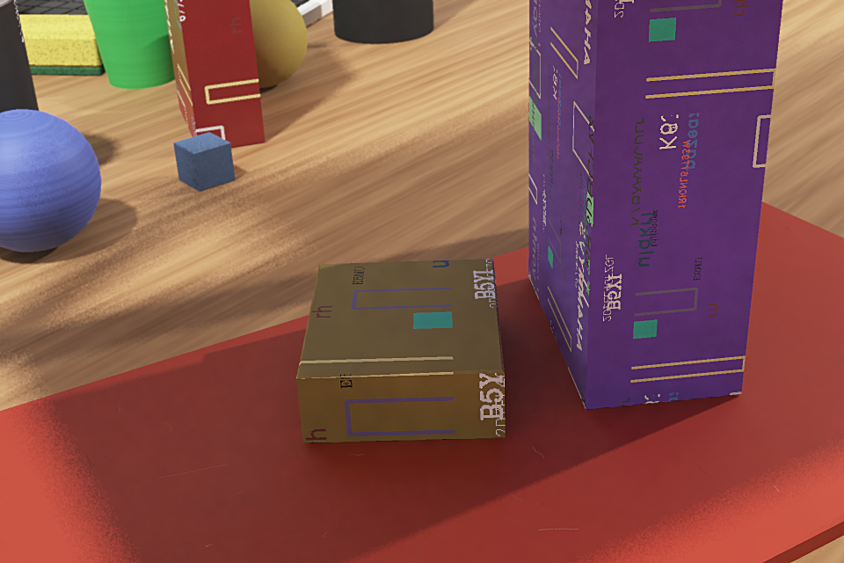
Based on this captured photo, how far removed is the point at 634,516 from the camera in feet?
1.147

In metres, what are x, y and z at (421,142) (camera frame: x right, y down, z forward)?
(0.000, -0.079, 0.655)

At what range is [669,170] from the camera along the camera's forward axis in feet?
1.184

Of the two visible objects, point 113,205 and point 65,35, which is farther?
point 65,35

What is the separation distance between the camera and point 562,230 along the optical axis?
412 millimetres

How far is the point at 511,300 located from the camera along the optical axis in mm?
473

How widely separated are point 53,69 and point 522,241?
1.384 ft

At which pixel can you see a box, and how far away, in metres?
(403, 353), 0.387 metres

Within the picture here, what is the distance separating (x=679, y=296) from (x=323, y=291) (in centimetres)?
13.1

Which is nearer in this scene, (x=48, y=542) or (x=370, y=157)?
(x=48, y=542)

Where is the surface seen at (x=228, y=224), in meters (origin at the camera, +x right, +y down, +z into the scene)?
(-0.096, -0.028, 0.566)

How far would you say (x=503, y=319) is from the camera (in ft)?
1.508

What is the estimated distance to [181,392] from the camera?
0.422 metres

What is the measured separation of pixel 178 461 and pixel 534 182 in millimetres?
177

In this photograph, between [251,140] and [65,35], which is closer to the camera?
[251,140]

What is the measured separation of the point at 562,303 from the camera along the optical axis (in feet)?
1.390

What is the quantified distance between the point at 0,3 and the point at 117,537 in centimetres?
30.7

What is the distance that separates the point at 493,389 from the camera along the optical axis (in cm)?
37.8
